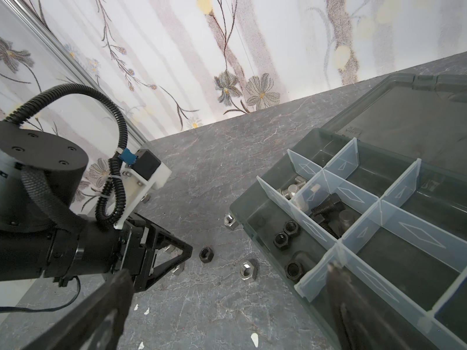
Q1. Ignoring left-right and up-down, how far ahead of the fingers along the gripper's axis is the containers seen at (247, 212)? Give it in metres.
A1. 0.202 m

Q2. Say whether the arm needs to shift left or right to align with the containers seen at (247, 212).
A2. Right

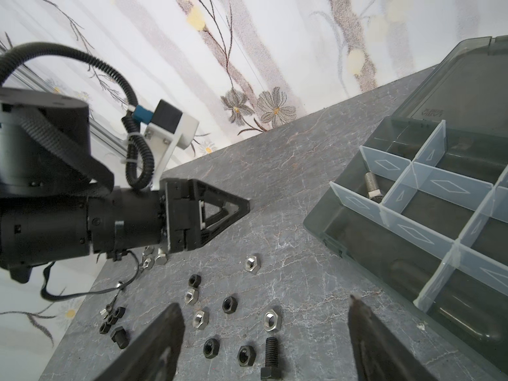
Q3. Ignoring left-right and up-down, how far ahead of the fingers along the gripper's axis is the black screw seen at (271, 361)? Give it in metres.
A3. 0.086 m

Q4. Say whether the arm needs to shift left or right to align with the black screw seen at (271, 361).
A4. Right

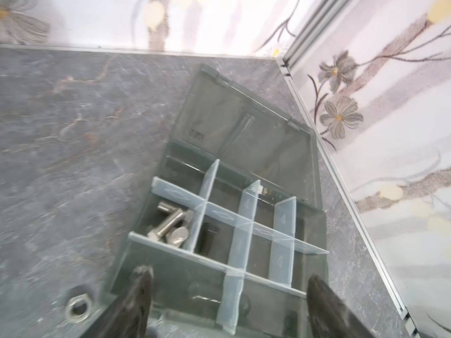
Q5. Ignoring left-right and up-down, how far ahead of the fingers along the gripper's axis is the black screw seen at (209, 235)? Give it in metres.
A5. 0.180 m

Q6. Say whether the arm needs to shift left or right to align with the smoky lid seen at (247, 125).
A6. Right

